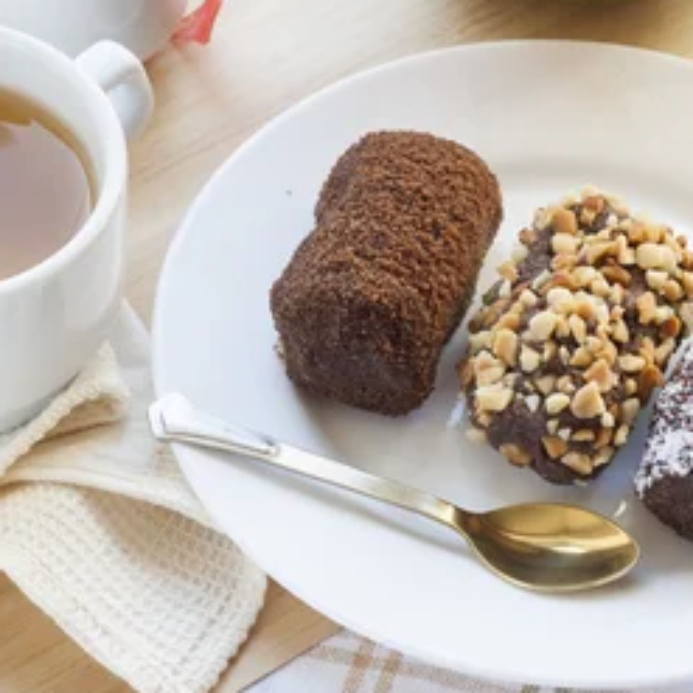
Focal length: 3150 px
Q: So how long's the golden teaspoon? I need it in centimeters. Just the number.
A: 12.9
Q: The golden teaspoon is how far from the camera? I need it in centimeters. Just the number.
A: 80.9
